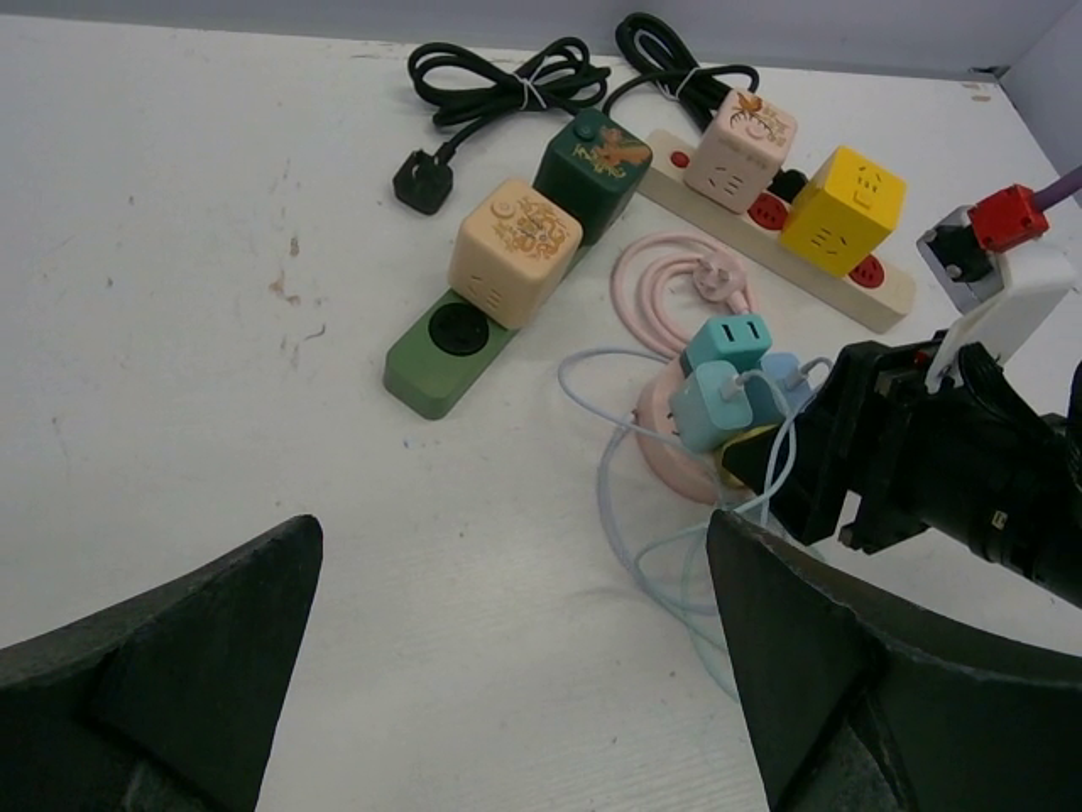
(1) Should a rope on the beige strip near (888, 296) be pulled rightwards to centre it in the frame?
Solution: No.
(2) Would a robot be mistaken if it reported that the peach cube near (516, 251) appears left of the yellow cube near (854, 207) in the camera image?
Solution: No.
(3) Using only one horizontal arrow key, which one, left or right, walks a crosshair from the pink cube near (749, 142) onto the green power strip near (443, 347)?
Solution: Left.
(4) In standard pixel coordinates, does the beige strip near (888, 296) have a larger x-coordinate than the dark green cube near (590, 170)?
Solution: Yes.
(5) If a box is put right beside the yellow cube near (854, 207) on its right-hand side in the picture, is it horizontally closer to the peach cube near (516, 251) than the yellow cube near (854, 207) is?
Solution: No.
